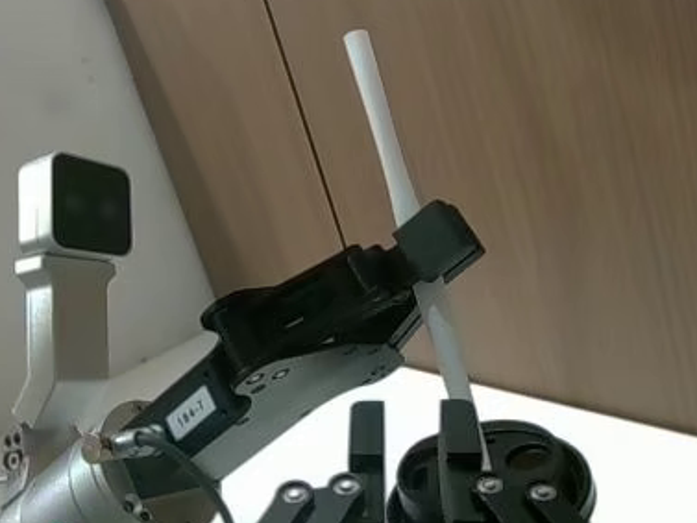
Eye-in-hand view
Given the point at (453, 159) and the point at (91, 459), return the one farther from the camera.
The point at (453, 159).
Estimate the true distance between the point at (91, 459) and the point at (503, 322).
36.5 centimetres.
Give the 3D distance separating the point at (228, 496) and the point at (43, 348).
31.8 centimetres.
